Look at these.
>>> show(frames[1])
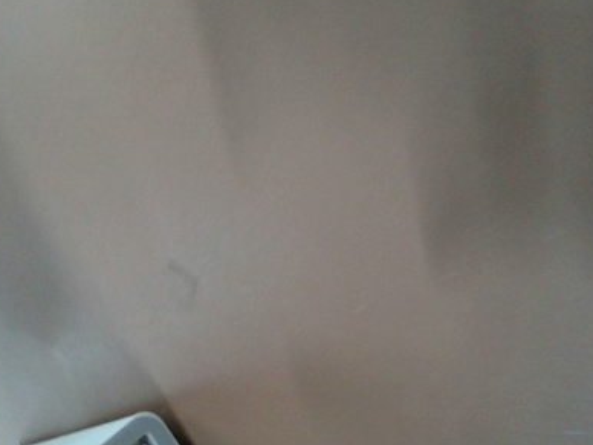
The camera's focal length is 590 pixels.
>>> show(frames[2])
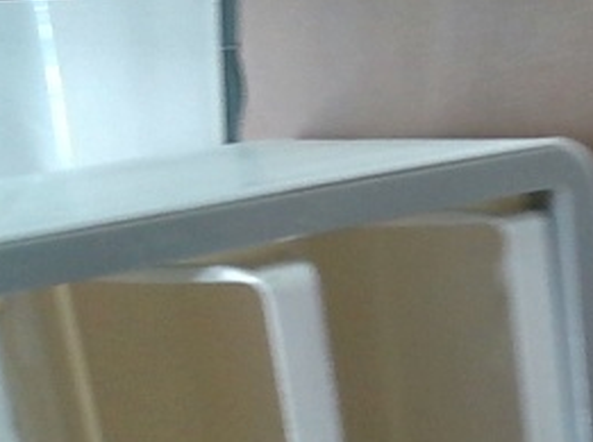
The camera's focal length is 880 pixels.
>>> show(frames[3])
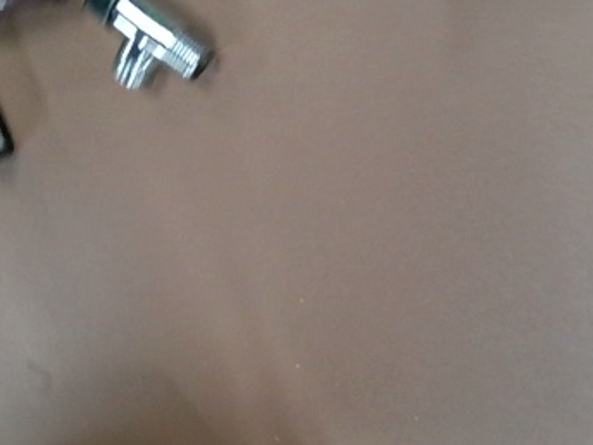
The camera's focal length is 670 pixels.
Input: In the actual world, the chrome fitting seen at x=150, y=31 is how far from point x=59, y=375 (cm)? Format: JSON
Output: {"answer_cm": 25.6}
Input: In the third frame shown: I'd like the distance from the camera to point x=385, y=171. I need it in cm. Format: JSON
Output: {"answer_cm": 30.2}
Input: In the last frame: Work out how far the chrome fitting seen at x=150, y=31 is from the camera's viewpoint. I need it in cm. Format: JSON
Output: {"answer_cm": 29.5}
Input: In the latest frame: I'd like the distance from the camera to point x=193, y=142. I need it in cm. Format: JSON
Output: {"answer_cm": 33.2}
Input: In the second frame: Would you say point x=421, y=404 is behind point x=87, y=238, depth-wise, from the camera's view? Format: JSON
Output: {"answer": true}
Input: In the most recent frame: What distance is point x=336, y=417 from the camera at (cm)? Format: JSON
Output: {"answer_cm": 37.0}
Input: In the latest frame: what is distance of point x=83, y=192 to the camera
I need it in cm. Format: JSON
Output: {"answer_cm": 37.1}
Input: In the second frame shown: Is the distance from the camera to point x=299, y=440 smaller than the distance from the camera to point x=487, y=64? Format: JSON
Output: {"answer": true}
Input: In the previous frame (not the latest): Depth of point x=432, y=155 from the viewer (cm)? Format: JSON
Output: {"answer_cm": 23.0}
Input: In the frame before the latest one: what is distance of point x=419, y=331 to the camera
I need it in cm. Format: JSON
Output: {"answer_cm": 23.9}
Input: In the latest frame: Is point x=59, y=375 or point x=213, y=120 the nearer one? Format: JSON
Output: {"answer": "point x=213, y=120"}
